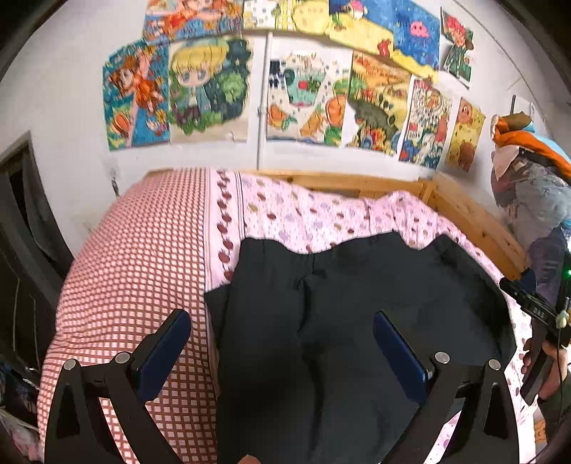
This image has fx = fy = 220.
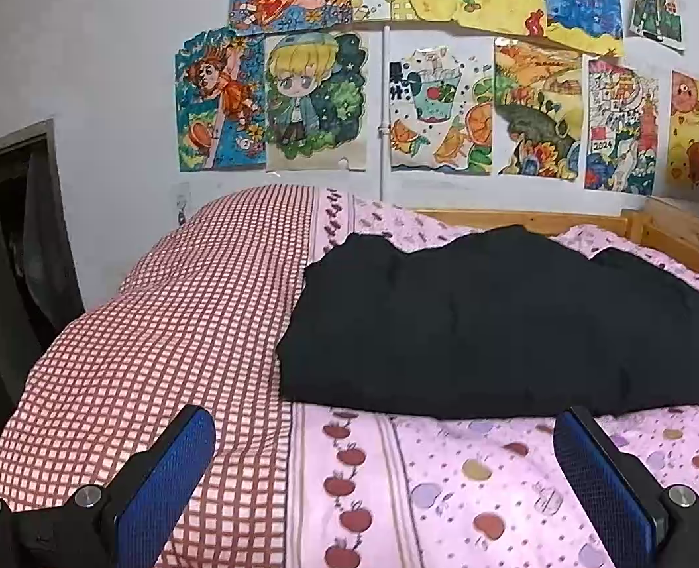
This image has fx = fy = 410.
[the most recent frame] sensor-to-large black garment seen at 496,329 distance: 315 mm
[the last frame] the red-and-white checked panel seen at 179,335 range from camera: 364 mm
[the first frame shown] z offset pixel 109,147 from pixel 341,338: 339 mm
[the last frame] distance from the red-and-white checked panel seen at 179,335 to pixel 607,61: 1173 mm
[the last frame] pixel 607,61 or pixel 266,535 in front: Pixel 266,535
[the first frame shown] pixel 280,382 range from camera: 160 mm
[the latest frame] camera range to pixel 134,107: 952 mm
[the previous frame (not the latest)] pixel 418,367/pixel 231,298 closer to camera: Pixel 418,367
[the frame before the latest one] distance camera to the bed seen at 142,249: 259 mm
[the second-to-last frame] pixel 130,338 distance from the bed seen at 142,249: 126 mm
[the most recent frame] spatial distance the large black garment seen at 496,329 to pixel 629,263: 341 mm
